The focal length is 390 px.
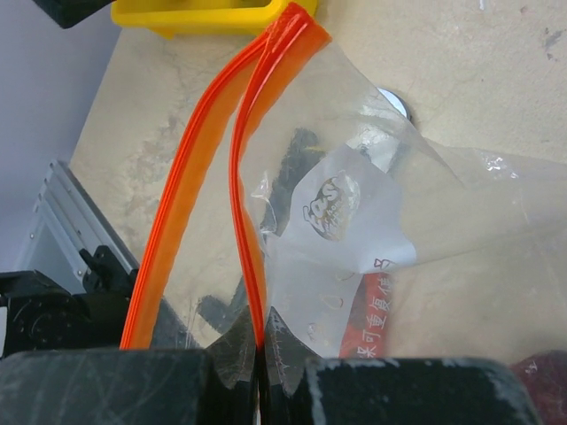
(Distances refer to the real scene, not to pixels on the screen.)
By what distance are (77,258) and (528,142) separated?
1.759 ft

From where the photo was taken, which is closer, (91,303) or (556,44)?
(556,44)

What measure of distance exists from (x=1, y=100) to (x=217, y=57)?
318 mm

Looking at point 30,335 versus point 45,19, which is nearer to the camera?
point 30,335

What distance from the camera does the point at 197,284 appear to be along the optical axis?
404mm

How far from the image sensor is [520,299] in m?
0.243

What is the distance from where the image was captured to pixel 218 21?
0.326 metres

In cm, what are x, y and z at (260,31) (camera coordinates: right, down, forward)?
(-2.2, -16.7, 35.4)

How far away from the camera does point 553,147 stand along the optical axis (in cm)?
24.0

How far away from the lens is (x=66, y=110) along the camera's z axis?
557 millimetres

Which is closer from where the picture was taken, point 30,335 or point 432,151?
point 432,151

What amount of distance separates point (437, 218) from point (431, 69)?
4.30 inches

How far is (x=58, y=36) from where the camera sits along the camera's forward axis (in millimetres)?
497

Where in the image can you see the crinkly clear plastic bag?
[379,177]

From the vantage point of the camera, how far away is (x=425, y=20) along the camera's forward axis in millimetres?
289

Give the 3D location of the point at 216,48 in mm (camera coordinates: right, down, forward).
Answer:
(-72, -176, 411)

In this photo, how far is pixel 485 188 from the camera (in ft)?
0.845

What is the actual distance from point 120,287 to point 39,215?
0.871 feet
